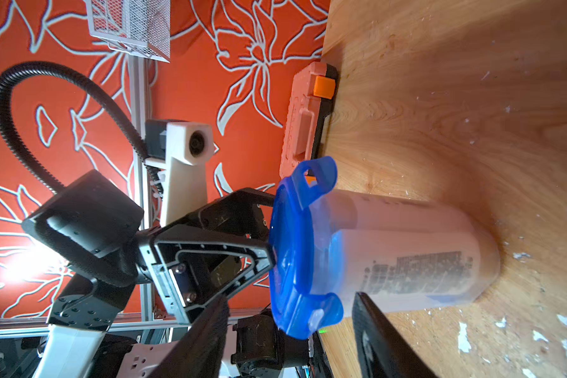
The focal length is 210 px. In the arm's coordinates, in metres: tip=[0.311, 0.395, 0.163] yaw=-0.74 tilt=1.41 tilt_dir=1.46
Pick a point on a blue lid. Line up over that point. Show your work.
Blue lid: pixel (303, 311)
Spot straight below the gripper: (525, 306)
Error right in the picture ≈ -0.014 m
Error up in the picture ≈ -0.003 m
Picture right, in the arm's axes = (cos(yaw), sin(yaw)) = (cos(-0.74), sin(-0.74)) = (0.738, -0.674)
Picture up, in the arm's axes = (-sin(yaw), cos(yaw)) = (0.674, 0.738)
Move = error right × picture right + error up × picture up = -0.014 × (0.738, -0.674) + (-0.003) × (0.674, 0.738) = (-0.012, 0.007) m
Target = tip + move = (0.311, 0.395) + (-0.012, 0.007) = (0.299, 0.402) m
Distance to move = √((-0.012)² + 0.007²) = 0.014 m
Lined up before moving (within 0.02 m)? 0.014 < 0.02, so yes
